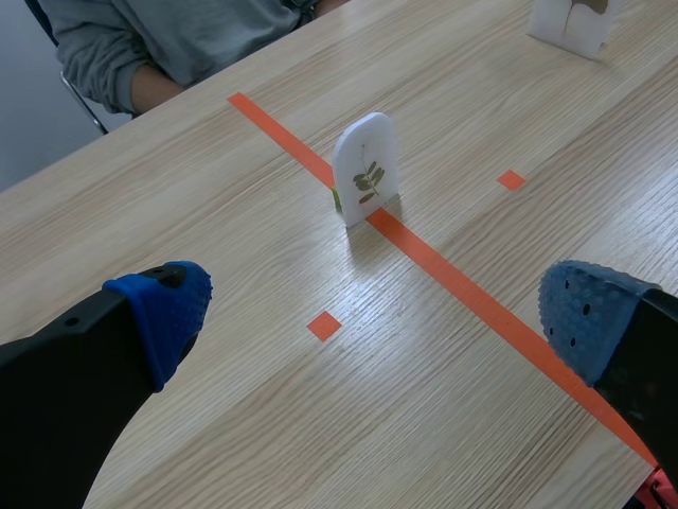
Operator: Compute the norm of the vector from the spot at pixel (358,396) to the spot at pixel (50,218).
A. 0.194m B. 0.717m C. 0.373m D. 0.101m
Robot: C
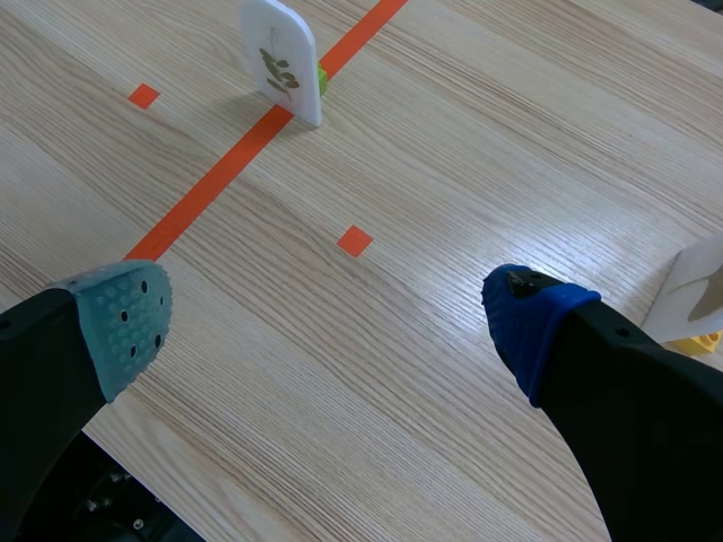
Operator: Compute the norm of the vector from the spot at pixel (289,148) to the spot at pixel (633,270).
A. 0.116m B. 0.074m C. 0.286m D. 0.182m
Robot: C
